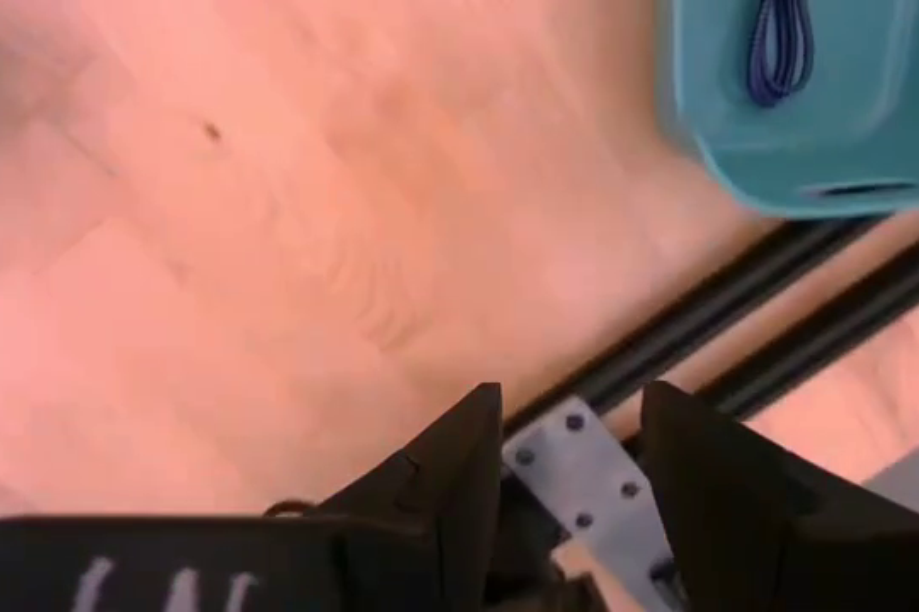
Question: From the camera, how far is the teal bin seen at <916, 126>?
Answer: around 9.0in

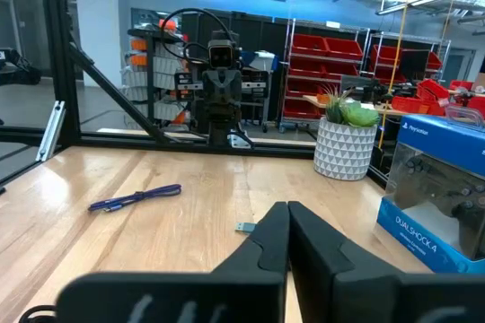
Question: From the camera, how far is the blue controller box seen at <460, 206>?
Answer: around 13.7in

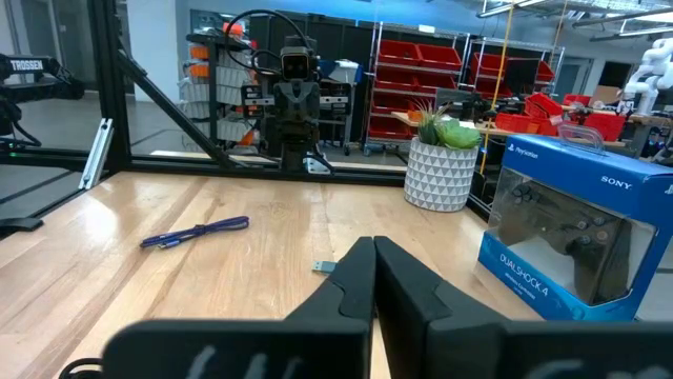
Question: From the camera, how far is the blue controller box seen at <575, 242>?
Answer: around 13.7in

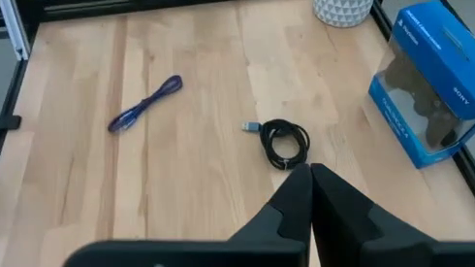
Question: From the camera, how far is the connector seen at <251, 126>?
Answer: around 20.8in

